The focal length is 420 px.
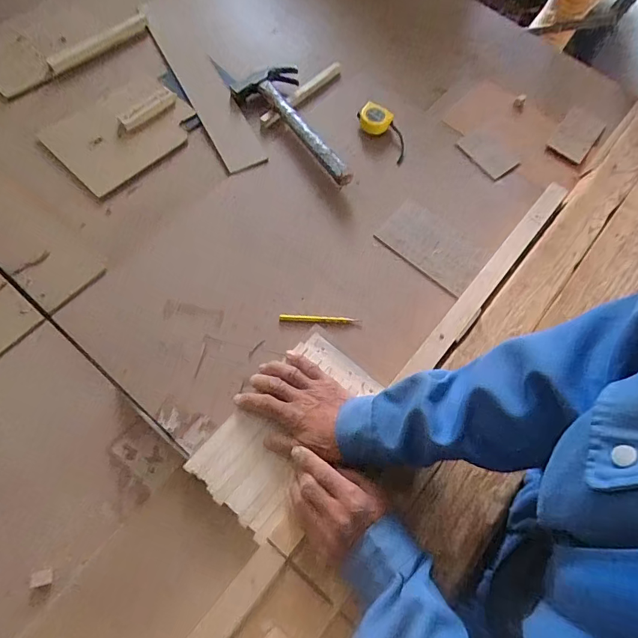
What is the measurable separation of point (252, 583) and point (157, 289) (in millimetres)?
405

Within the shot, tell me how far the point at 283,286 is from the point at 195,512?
1.075ft

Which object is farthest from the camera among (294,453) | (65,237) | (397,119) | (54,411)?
(397,119)

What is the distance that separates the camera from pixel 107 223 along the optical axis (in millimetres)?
642

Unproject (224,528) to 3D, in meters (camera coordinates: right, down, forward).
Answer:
(-0.112, 0.249, 0.495)

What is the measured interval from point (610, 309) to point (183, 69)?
0.787 m

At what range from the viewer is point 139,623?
1.532ft

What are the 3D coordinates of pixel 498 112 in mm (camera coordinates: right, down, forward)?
(356, -411, 828)

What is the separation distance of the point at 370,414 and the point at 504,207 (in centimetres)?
47.2

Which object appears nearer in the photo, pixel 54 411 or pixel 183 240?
pixel 54 411

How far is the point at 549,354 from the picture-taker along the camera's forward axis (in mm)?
378

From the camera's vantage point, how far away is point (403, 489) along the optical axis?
1.703 ft

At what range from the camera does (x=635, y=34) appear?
6.044 ft

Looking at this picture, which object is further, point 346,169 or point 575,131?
point 575,131

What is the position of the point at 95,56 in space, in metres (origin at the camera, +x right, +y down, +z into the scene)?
(-0.408, -0.479, 0.762)

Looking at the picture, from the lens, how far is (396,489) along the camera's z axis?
51.7 cm

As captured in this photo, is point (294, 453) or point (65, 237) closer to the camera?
point (294, 453)

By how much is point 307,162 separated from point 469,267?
0.321 m

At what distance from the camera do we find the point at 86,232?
0.637 m

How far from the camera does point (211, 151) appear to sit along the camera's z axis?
0.720 m

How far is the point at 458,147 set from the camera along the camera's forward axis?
749 millimetres

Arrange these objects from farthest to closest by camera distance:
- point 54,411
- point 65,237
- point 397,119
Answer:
1. point 397,119
2. point 65,237
3. point 54,411

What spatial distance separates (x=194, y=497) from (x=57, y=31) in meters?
0.832
